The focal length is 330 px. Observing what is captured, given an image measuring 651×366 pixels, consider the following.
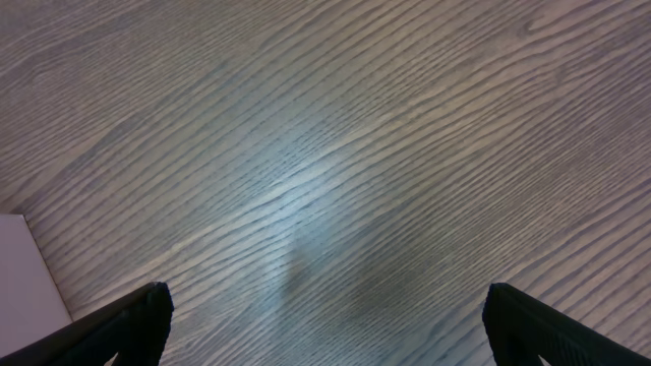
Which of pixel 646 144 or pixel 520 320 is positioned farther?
pixel 646 144

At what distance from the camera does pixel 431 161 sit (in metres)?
0.279

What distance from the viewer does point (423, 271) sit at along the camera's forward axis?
0.870ft

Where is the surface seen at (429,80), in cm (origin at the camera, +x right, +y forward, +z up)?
(9.4, 28.9, 8.9)

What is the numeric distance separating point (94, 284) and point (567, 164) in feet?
1.333

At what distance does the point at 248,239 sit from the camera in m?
0.272

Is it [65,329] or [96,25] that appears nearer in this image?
[65,329]

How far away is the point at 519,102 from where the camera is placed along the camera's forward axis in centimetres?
28.5

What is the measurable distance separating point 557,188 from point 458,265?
10.7 cm

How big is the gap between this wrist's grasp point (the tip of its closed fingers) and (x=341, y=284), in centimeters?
17.7

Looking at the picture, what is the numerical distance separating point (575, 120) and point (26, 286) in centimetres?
46.2

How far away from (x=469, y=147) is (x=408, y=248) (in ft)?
0.330

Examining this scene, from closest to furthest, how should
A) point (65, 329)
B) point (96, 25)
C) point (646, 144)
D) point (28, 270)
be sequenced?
point (65, 329), point (28, 270), point (646, 144), point (96, 25)

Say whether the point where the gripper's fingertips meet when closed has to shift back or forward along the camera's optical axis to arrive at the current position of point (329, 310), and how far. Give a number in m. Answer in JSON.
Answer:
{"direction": "forward", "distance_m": 0.167}

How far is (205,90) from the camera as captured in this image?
292 mm

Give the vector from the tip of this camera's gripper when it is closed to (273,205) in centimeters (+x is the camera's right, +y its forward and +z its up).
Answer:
(-4.1, 18.1, 1.5)

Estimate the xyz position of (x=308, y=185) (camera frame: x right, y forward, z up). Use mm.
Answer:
(-12, 277, -3)

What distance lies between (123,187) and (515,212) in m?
0.330

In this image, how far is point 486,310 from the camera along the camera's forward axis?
0.309 feet

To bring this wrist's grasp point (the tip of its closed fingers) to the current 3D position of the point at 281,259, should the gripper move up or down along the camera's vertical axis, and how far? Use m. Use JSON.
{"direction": "down", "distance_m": 0.029}

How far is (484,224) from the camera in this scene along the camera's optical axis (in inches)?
10.63

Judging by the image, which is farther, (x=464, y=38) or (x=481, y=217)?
(x=464, y=38)

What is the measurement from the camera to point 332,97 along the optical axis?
289mm

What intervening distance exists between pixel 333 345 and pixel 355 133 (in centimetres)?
17.3

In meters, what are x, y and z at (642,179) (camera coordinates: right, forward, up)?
(0.267, 0.273, 0.002)

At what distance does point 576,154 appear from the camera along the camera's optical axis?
10.92 inches

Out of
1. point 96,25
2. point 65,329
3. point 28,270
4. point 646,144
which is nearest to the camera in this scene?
point 65,329
